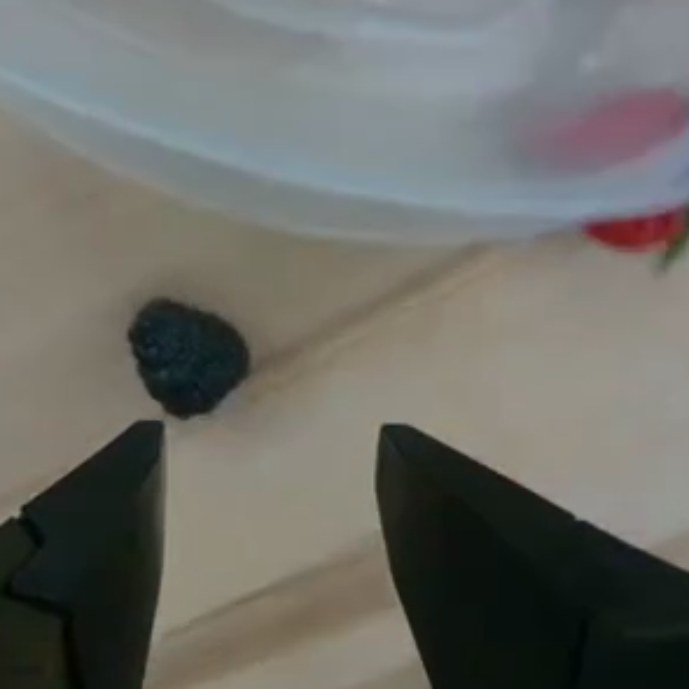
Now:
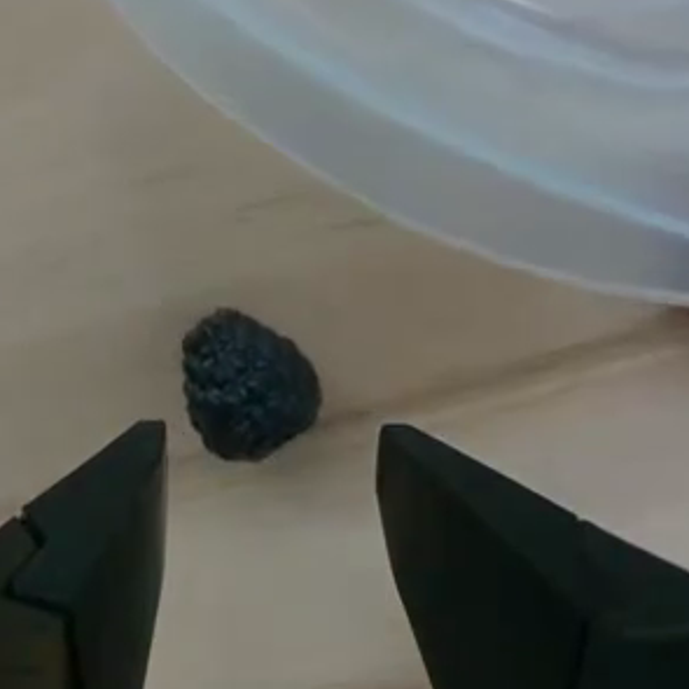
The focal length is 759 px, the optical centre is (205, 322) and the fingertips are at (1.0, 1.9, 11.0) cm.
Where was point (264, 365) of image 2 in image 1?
[199, 343]
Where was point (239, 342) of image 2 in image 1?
[175, 328]
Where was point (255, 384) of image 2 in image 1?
[195, 359]
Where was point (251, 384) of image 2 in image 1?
[191, 359]
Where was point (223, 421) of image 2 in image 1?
[176, 392]
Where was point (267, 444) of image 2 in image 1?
[213, 400]
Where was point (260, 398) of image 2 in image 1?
[201, 369]
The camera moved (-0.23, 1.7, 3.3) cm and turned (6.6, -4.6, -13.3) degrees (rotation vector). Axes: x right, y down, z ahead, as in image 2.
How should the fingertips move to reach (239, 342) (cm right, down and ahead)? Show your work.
In image 1: (175, 328)
Lens distortion: small
Without the rotation = (175, 328) rotated by (-6.6, 4.6, 13.3) degrees = (225, 415)
Disparity in y = 415 - 342 = 73 px
Pixels from centre = 415 - 322 = 93 px
Depth = (focal length × move down - pixels from centre × move ahead) / disparity = (759 × 1.7 - 93 × 3.3) / 73 = (1290.3 - 306.9) / 73 = 983.4 / 73 = 13.5 cm
Right of the camera = (x - centre x) × depth / focal length = (239 - 205) × 13.5 / 759 = 0.6 cm
Down from the camera = (y - centre y) × depth / focal length = (342 - 322) × 13.5 / 759 = 0.4 cm
Offset = (right, down, depth) - fingertips = (0.6, 0.4, 13.5) - (1.0, 1.9, 11.0) = (-0.4, -1.5, 2.5) cm
Between the fingers? no
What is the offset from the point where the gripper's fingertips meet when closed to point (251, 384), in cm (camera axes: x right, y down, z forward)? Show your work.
In image 1: (191, 359)
Lens distortion: small
Without the rotation = (191, 359) rotated by (-6.6, 4.6, 13.3) degrees = (233, 450)
Disparity in y = 450 - 384 = 66 px
Pixels from centre = 450 - 322 = 128 px
Depth = (focal length × move down - pixels from centre × move ahead) / disparity = (759 × 1.7 - 128 × 3.3) / 66 = (1290.3 - 422.4) / 66 = 867.9 / 66 = 13.2 cm
Right of the camera = (x - centre x) × depth / focal length = (251 - 205) × 13.2 / 759 = 0.8 cm
Down from the camera = (y - centre y) × depth / focal length = (384 - 322) × 13.2 / 759 = 1.1 cm
Offset = (right, down, depth) - fingertips = (0.8, 1.1, 13.2) - (1.0, 1.9, 11.0) = (-0.2, -0.8, 2.2) cm
Between the fingers? no
